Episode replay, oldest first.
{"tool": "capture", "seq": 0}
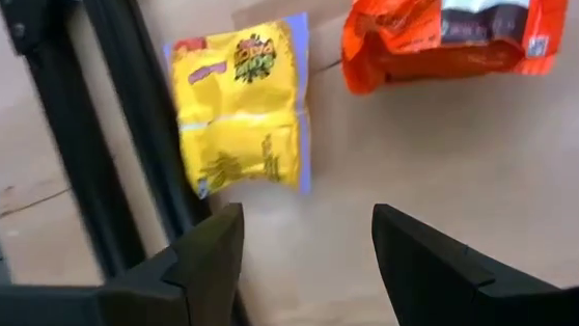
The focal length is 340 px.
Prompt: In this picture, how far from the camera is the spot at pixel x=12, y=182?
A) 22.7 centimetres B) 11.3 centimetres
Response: A)

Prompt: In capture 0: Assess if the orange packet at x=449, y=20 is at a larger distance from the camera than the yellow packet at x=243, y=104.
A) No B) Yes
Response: A)

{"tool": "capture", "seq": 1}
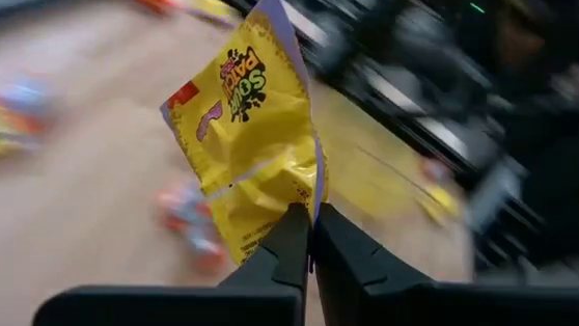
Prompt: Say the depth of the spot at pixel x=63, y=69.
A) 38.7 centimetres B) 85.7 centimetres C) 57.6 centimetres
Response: A)

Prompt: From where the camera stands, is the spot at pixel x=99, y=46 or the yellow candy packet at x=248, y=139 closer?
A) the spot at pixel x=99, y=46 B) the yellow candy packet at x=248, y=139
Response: B)

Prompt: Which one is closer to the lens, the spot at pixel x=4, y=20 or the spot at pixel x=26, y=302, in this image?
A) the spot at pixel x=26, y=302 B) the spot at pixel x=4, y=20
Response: A)

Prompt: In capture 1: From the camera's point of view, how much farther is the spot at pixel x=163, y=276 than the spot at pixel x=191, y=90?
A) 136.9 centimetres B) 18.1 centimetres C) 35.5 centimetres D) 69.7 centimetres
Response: B)

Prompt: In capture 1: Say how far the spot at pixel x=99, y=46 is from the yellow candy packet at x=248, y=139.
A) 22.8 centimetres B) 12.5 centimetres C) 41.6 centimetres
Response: C)

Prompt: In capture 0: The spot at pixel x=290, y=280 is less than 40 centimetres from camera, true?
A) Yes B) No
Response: A)

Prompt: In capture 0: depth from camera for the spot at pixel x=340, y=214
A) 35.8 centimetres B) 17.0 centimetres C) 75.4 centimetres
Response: B)

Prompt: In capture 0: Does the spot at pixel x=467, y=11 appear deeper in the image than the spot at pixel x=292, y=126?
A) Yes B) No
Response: B)

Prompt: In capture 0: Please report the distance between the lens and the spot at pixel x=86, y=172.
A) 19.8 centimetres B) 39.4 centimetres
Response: A)

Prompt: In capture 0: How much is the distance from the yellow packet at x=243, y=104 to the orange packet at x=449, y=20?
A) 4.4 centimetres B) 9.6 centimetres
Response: B)

